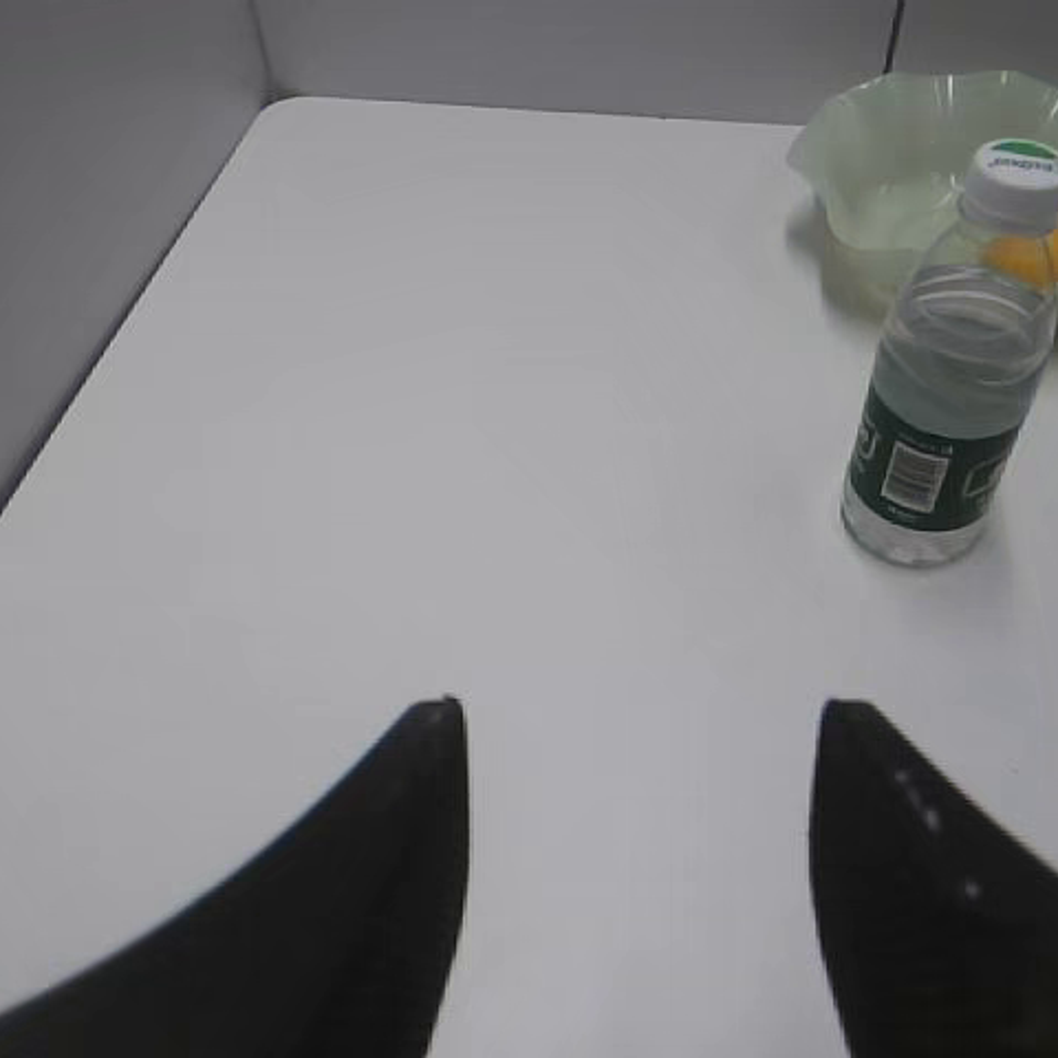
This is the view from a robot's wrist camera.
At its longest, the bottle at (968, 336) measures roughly 17.2 centimetres.
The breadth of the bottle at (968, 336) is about 5.5 centimetres.
